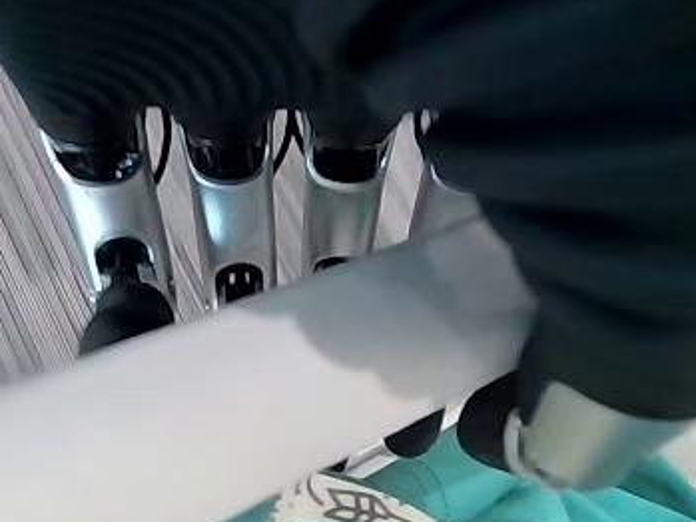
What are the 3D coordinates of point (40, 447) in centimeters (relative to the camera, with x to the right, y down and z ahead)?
(-3.5, 2.1, 6.6)

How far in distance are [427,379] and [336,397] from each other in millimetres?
14

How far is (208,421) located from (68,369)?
0.018 metres

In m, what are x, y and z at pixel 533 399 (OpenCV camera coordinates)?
(0.025, 0.019, 0.086)

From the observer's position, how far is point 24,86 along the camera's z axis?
7.5 cm

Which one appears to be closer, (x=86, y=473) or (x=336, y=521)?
(x=86, y=473)

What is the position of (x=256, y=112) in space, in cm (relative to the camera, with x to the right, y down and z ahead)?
(-1.2, -1.8, 8.2)

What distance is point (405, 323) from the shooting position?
0.085 metres

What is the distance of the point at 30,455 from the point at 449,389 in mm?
55

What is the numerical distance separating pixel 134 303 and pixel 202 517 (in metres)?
0.038

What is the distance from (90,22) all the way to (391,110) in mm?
31

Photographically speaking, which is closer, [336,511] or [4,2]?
[4,2]

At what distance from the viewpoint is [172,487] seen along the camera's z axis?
7.0 centimetres

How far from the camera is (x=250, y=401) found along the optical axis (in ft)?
0.246

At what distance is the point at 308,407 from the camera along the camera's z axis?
0.079 m

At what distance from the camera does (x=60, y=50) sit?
6.8 centimetres

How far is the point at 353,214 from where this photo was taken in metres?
0.115

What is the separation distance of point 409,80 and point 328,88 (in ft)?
0.067

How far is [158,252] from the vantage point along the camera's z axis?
109 millimetres

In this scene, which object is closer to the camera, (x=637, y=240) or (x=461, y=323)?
(x=637, y=240)

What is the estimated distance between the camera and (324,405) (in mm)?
81
